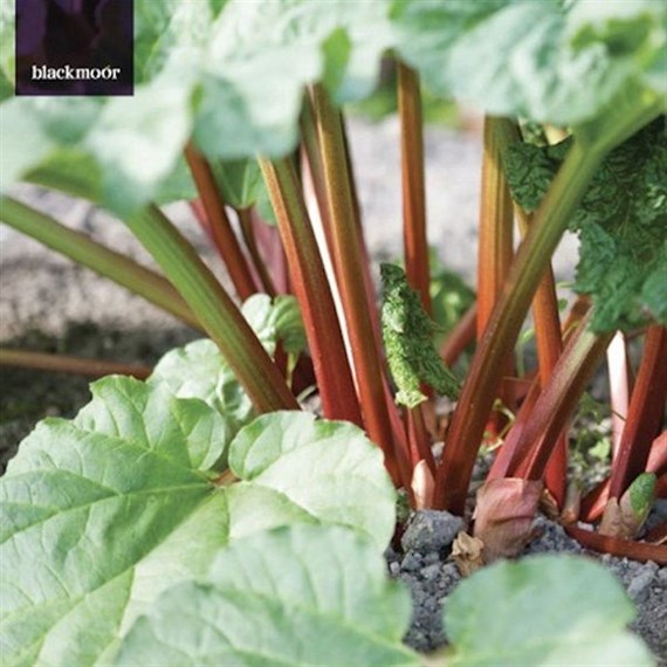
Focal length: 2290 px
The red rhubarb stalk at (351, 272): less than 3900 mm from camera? Yes.
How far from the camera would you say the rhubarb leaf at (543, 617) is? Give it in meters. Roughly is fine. 1.41 m.
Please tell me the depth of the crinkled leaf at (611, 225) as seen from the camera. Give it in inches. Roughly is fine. 66 in.
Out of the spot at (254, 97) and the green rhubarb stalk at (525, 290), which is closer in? The spot at (254, 97).
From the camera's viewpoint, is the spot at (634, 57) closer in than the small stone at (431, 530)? Yes.
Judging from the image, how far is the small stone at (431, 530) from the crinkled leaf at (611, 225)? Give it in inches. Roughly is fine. 11 in.
